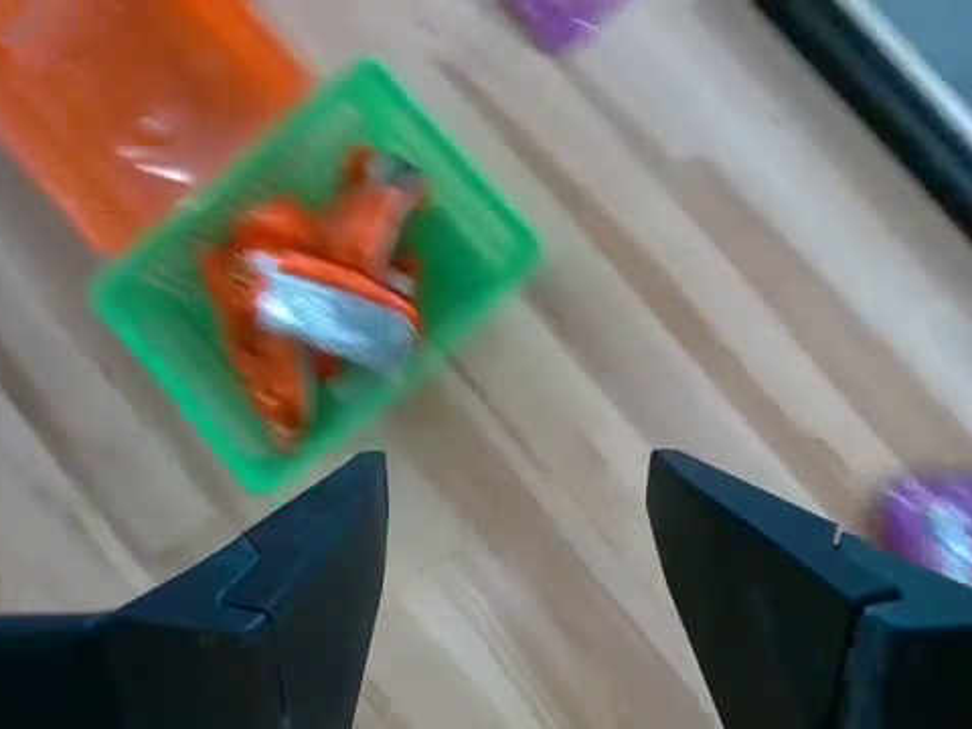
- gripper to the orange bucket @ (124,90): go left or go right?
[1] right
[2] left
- 2
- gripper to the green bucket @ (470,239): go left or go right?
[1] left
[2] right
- 1
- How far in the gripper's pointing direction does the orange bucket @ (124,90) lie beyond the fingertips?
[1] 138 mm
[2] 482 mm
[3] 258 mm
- 3
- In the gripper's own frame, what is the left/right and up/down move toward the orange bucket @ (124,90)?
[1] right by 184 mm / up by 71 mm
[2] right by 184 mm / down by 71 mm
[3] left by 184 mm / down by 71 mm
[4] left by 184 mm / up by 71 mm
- 4
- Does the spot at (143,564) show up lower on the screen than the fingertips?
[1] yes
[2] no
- 1
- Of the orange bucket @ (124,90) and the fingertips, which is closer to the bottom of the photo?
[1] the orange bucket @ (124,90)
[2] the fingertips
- 2
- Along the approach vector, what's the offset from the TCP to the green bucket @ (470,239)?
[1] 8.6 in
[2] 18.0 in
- 1
